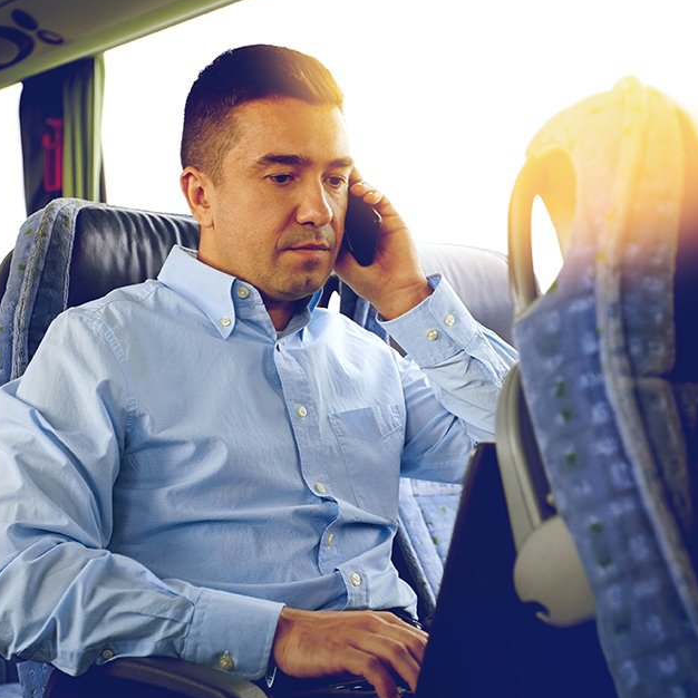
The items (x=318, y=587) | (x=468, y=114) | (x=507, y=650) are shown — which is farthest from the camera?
(x=468, y=114)

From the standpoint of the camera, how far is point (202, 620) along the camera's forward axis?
872 mm

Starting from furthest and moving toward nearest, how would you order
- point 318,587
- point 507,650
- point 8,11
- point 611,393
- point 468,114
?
1. point 8,11
2. point 468,114
3. point 318,587
4. point 507,650
5. point 611,393

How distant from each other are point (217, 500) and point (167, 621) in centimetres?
21

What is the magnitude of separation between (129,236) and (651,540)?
3.36 feet

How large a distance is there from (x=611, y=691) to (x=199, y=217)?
0.96m

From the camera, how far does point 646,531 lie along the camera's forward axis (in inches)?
16.0

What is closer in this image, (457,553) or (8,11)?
(457,553)

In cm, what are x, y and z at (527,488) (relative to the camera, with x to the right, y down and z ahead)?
(10, 8, 48)

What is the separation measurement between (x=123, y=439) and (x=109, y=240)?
36 cm

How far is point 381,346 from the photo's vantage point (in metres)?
1.40

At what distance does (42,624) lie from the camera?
0.85m

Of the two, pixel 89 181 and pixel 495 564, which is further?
pixel 89 181

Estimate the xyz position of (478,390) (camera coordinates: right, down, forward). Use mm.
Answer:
(184, 59, 1188)

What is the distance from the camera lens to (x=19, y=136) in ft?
10.3

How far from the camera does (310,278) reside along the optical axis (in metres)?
1.19

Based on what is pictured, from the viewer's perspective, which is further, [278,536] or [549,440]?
[278,536]

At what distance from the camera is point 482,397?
1191 mm

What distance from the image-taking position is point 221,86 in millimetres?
1192

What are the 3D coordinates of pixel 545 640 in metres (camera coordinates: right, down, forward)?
(0.11, 0.17, 0.49)

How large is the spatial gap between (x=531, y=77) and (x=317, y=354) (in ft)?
2.60

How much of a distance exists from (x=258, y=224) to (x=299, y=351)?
196 millimetres

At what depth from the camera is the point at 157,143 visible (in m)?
2.61
